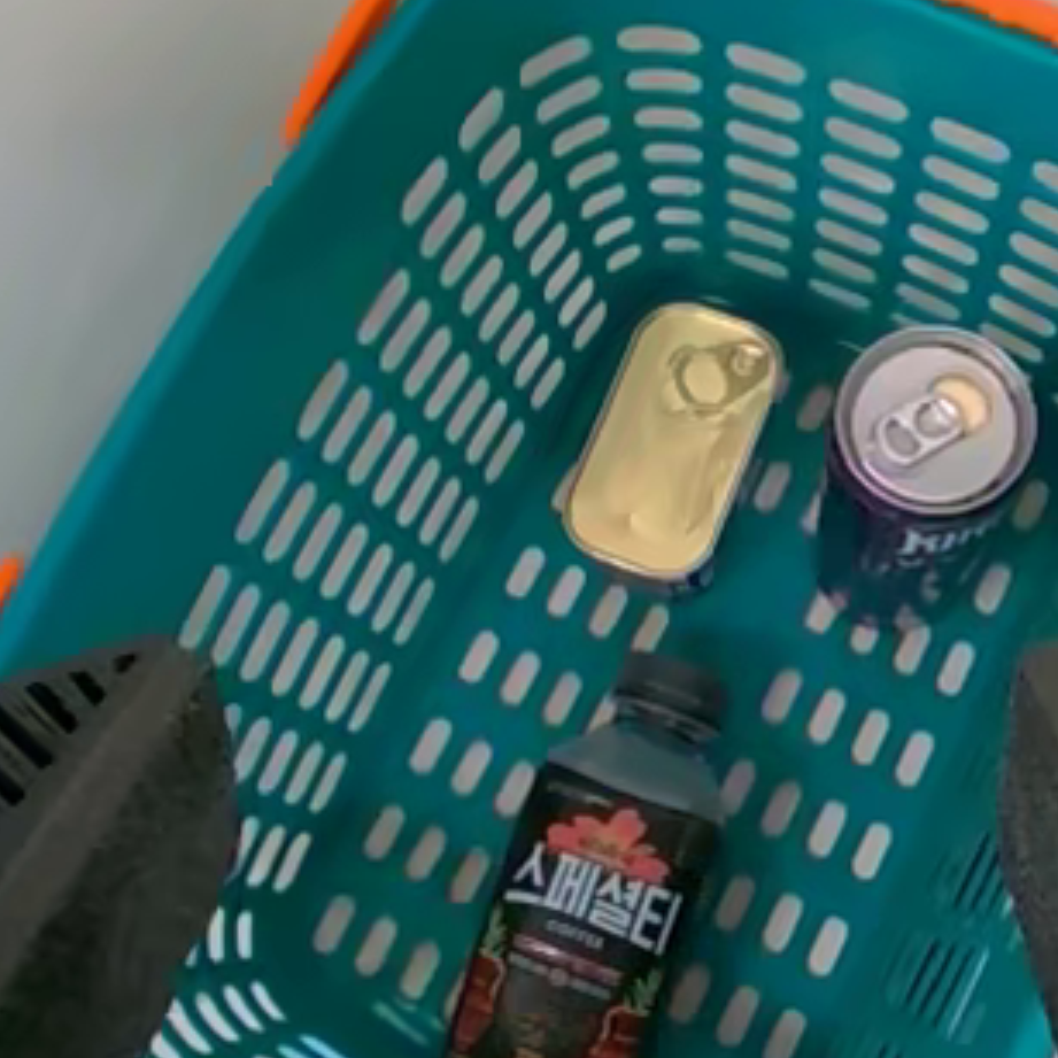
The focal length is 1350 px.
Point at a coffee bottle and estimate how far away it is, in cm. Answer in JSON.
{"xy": [584, 935], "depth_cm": 41.6}
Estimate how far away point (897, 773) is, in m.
0.493
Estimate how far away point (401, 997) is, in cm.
48.1
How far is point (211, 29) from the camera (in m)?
0.432
